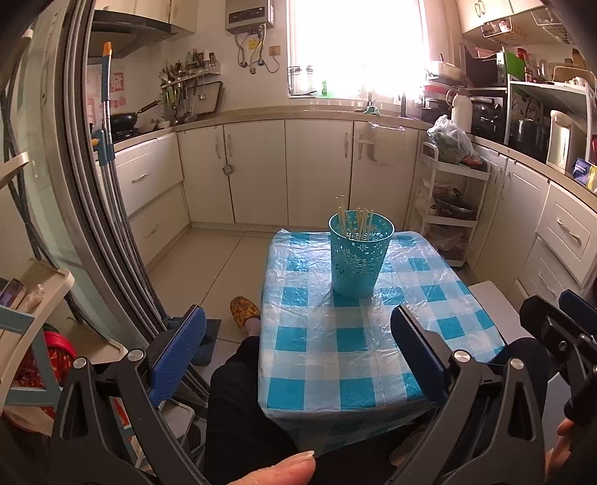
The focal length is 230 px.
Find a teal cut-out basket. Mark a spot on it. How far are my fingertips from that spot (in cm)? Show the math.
Where the fingertips would meet: pixel (296, 302), depth ≈ 13.1 cm
Teal cut-out basket: pixel (357, 261), depth ≈ 41.5 cm
Ahead = object depth − fingertip depth = 41.5 − 13.1 = 28.4 cm
Right of the fingertips ≈ 11.3 cm
Down from the fingertips ≈ 0.1 cm
Distance = √(ahead² + right² + down²) = √(28.4² + 11.3² + 0.1²) = 30.6 cm
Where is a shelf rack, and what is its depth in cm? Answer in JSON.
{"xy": [425, 160], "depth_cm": 95.9}
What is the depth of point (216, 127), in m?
1.16
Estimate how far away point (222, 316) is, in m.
0.95
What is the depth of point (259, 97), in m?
1.49
